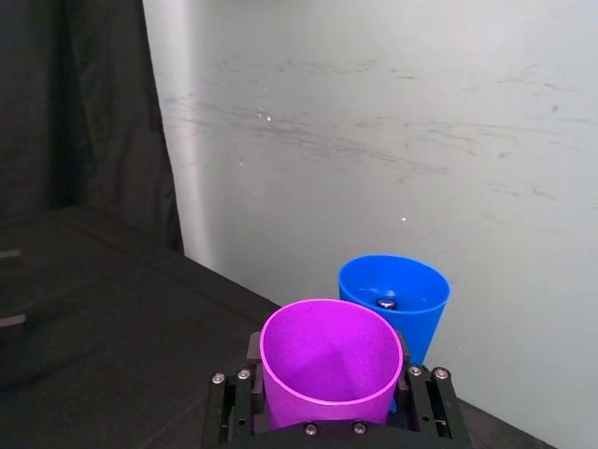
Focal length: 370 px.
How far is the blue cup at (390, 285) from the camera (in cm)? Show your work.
Actual size ≈ 6.2 cm
Edge pixels: (359, 257), (436, 327)
Apparent size = √((436 - 359)² + (327 - 257)²) = 104 px
Depth = focal length · actual size / apparent size = 370 · 6.2 / 104 = 22.1 cm
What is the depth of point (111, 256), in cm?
58.0
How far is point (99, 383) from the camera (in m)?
0.352
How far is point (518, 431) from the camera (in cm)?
32.2
